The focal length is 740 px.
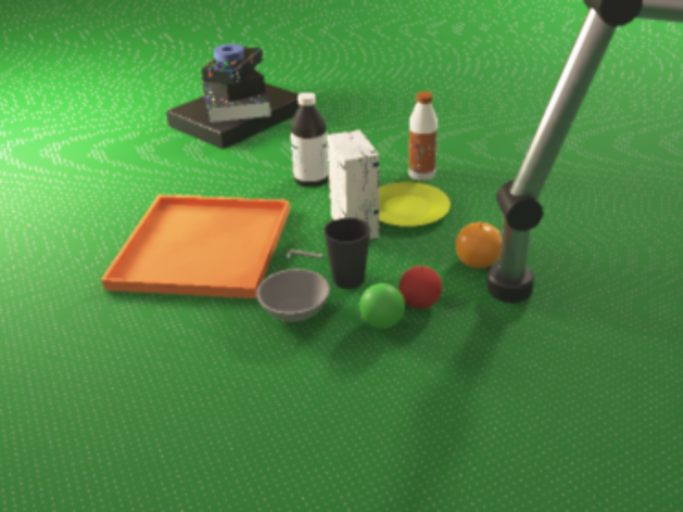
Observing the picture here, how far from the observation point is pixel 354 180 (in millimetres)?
1228

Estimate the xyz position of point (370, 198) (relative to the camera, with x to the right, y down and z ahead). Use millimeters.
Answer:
(50, -99, 1258)

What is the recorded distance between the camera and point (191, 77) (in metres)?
1.973

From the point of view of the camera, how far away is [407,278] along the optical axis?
111.6 centimetres

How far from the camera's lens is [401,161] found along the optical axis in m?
1.544

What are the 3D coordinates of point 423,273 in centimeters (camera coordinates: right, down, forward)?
(12.5, 2.6, 111.5)

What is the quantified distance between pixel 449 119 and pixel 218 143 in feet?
1.749

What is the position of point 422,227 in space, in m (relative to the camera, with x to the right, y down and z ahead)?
(0.146, -0.052, 1.332)

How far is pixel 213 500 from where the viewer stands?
87.0cm

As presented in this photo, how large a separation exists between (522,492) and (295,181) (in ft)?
2.670

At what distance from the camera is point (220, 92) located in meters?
1.661

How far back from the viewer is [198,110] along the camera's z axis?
169.1cm

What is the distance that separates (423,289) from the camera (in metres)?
1.103

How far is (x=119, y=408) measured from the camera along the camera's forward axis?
99.5 cm
